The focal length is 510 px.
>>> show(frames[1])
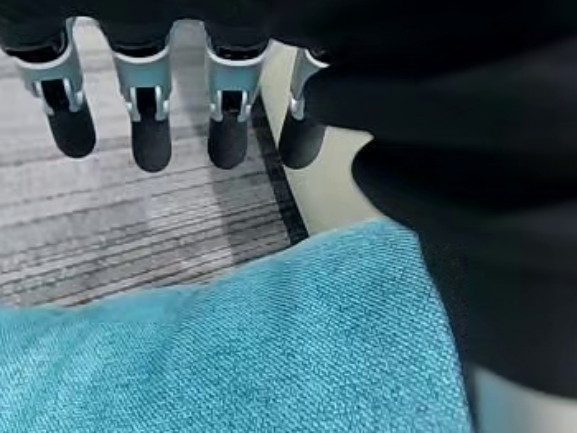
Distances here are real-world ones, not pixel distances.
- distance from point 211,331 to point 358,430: 6.1 cm.
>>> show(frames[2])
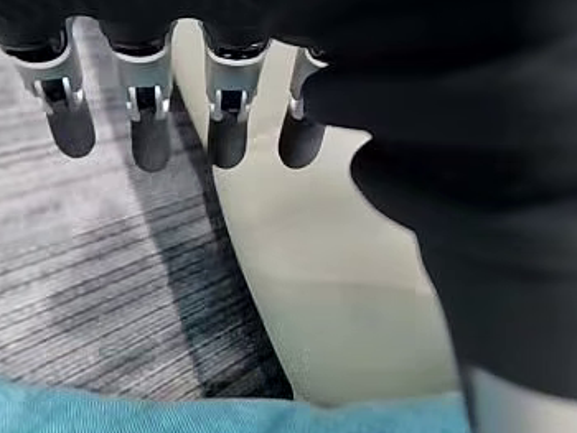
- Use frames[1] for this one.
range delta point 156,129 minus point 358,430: 2.3 cm.
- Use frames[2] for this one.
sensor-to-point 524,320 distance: 6.4 cm.
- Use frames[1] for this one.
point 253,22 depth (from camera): 11.3 cm.
